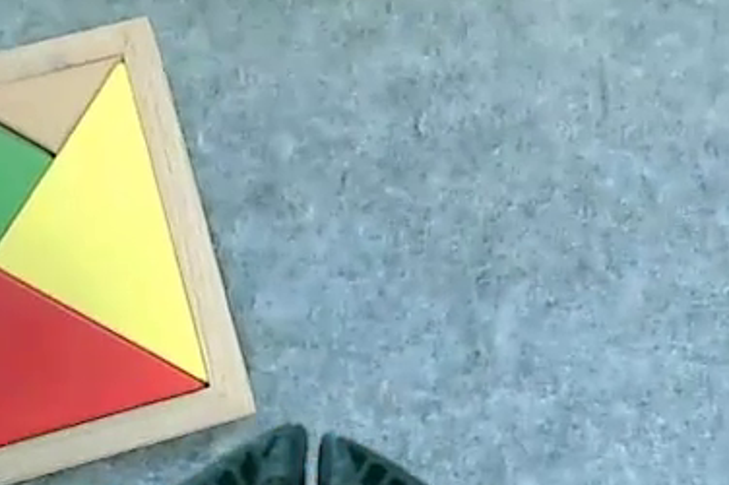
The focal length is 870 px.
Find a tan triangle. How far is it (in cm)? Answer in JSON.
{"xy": [49, 101], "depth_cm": 25.0}
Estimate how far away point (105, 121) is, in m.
0.250
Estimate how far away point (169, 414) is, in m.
0.234
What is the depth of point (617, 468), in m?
0.245
